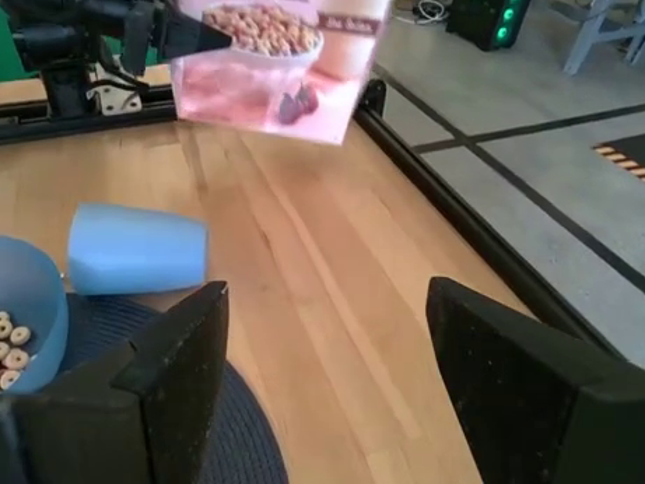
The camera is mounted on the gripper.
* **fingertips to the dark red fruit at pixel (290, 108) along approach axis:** 404 mm.
